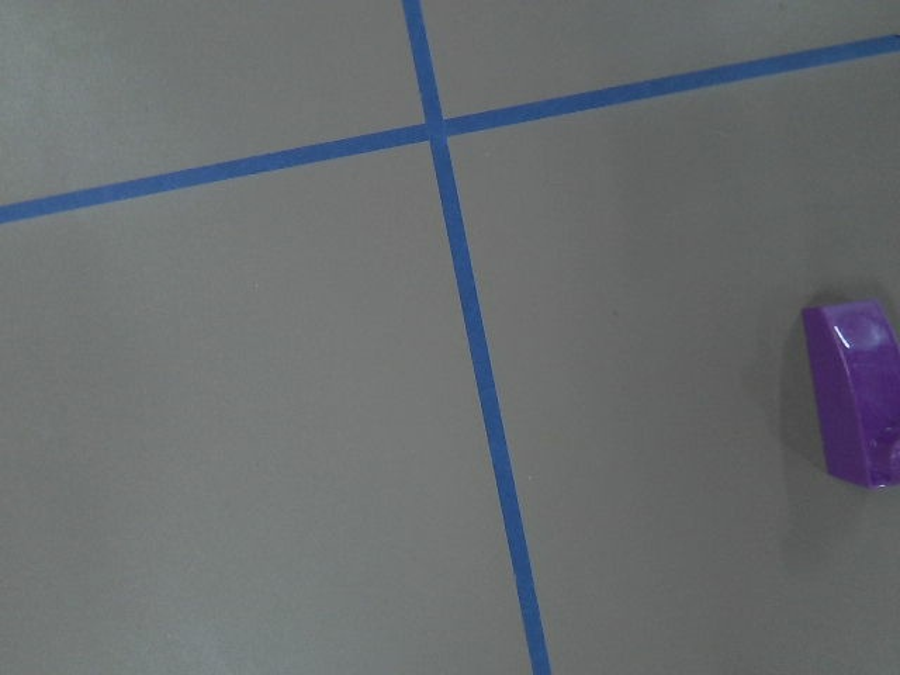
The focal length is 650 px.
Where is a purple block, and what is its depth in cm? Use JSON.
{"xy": [851, 341], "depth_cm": 34.3}
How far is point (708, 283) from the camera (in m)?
0.360
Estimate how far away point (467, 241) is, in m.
0.361
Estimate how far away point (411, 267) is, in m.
0.361
